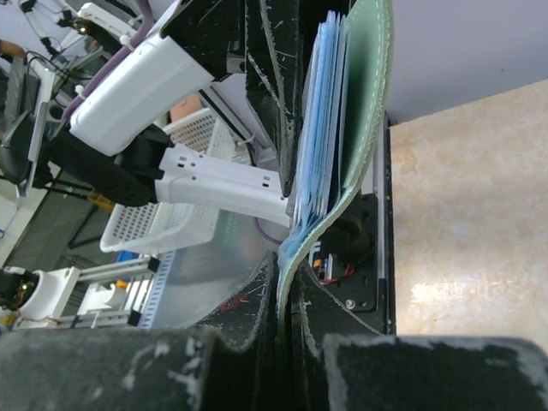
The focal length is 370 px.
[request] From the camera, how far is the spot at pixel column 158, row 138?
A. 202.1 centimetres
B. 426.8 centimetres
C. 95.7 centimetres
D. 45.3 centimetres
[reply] D
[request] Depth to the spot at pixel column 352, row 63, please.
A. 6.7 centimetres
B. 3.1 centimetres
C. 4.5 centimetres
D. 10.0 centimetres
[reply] D
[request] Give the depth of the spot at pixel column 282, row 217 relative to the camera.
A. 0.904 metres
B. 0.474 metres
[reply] B
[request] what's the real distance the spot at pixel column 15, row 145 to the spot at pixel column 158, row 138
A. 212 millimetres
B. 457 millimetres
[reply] A
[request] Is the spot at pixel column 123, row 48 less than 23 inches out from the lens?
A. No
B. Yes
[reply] B
